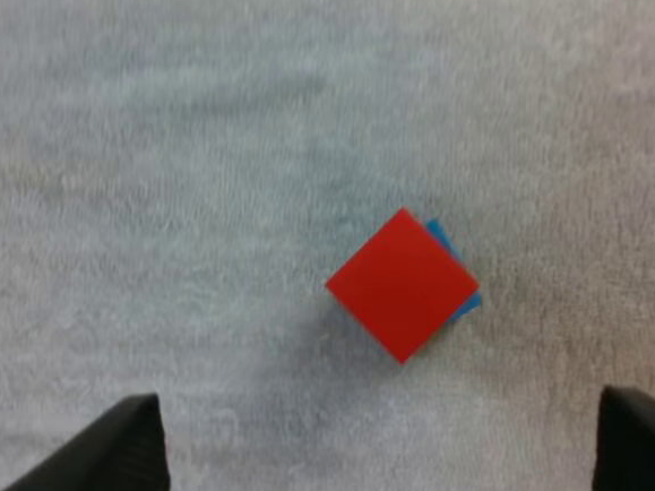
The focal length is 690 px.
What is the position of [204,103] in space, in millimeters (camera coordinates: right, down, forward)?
(-55, -64, 314)

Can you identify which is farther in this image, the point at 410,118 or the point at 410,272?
the point at 410,118

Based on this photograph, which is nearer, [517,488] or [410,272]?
[410,272]

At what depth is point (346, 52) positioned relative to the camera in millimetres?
316

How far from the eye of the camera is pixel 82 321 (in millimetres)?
309

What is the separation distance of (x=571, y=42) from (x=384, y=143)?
0.318 ft

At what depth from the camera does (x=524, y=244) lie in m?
0.309

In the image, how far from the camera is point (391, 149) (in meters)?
0.313

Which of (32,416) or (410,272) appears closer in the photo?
(410,272)

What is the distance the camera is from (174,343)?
1.009 feet

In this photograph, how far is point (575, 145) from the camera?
1.022 feet

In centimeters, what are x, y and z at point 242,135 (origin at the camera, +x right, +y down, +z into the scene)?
(-3.8, -5.0, 31.4)

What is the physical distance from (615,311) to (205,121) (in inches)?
7.98

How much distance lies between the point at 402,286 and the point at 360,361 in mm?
78

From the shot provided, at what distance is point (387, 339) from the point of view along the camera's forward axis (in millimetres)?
238

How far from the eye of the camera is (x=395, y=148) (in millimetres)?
313

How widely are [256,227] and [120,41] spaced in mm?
104

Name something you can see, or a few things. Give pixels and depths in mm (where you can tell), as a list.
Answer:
- blue cube [468,306]
- red cube [402,284]: 238 mm
